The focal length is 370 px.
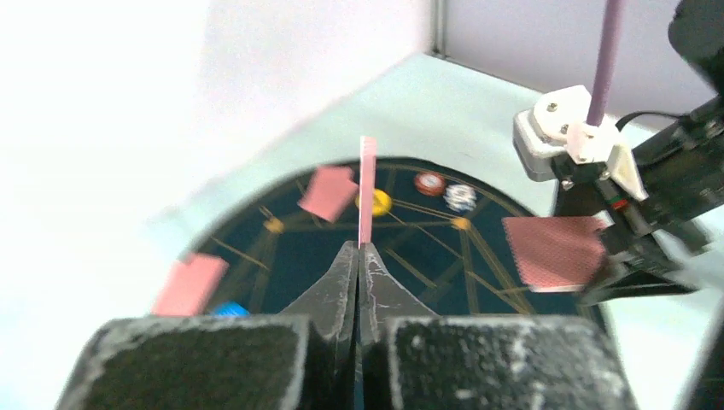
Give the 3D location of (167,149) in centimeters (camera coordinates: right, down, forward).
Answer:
(-32.2, -9.1, 59.6)

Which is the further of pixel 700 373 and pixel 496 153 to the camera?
pixel 496 153

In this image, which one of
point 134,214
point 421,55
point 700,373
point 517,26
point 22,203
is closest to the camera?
point 700,373

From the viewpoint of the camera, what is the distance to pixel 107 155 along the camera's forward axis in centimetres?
53.5

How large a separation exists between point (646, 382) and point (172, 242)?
2.173 feet

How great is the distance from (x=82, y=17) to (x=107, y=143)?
0.165 metres

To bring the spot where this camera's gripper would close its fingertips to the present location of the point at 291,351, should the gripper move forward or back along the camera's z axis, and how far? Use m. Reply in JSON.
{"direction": "back", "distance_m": 0.116}

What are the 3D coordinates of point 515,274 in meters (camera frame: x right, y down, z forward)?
(0.199, 0.091, 0.483)

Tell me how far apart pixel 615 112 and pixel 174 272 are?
32.45 inches

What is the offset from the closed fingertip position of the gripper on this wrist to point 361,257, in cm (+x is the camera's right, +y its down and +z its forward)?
(0.1, 0.0, -2.7)

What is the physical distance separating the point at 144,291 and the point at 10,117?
0.896 feet

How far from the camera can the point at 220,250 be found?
56.6 cm

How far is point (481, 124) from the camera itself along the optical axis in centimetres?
69.9

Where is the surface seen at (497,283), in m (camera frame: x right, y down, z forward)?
(0.173, 0.101, 0.477)

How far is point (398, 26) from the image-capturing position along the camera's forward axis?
0.831 metres

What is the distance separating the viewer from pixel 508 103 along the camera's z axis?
28.80 inches

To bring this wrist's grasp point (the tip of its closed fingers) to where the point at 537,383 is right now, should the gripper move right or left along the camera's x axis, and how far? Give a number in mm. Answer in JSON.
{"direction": "right", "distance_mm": 17}

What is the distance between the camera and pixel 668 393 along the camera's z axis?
14.99 inches

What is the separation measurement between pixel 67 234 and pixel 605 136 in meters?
0.686

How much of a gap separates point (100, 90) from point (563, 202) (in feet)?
1.885

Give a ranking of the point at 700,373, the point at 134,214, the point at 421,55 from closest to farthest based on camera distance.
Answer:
1. the point at 700,373
2. the point at 134,214
3. the point at 421,55

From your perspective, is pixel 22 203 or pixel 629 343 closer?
pixel 629 343

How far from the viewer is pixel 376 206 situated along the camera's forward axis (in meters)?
0.582

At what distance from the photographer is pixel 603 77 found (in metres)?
0.171

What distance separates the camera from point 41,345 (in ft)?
1.639

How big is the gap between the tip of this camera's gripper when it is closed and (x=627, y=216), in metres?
0.172

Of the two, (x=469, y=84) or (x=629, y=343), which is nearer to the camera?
(x=629, y=343)
